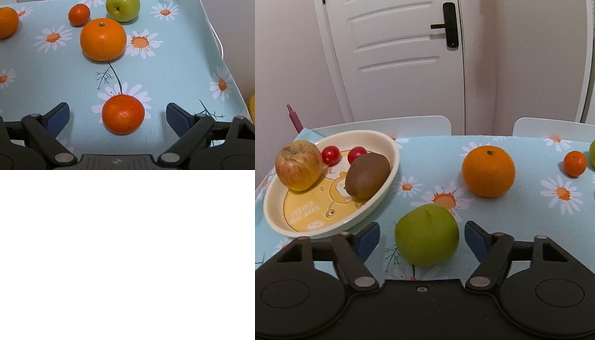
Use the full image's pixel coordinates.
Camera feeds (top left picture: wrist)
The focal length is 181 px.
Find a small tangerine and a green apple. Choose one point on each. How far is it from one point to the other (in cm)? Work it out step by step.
Small tangerine: pixel (123, 113), depth: about 14.8 cm
Green apple: pixel (123, 5), depth: about 26.5 cm
Difference across the image: about 13.0 cm
Depth difference = 26.5 - 14.8 = 11.7 cm
Straight-line distance = sqrt(difference across the image^2 + depth difference^2) = sqrt(13.0^2 + 11.7^2) = 17.5 cm
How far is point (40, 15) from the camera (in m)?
0.32
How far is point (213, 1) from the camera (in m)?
0.40
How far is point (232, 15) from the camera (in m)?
0.42
